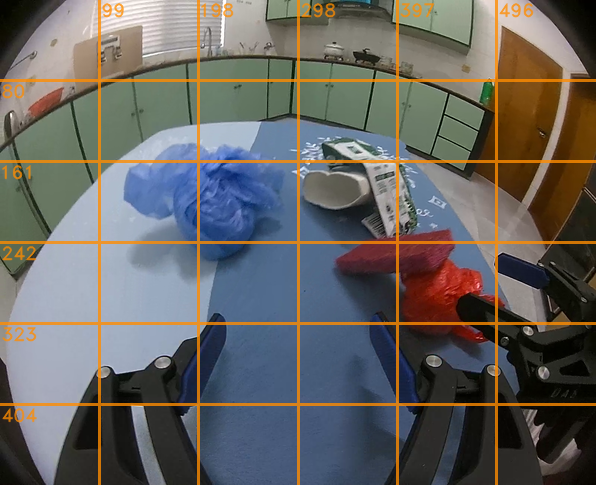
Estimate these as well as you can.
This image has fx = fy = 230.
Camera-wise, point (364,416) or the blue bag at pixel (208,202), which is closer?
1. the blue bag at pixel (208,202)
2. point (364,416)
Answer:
2
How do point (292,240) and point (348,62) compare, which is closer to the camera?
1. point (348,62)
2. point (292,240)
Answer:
2
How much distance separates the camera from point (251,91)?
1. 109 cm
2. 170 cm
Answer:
2
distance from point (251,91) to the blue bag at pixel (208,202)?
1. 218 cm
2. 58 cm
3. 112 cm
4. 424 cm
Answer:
1
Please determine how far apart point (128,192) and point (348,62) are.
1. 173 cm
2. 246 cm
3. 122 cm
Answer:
2
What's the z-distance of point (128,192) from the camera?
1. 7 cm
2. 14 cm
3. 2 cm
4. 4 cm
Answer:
2
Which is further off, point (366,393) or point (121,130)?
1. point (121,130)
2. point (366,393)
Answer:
1
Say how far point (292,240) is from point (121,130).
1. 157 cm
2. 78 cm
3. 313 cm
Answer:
1
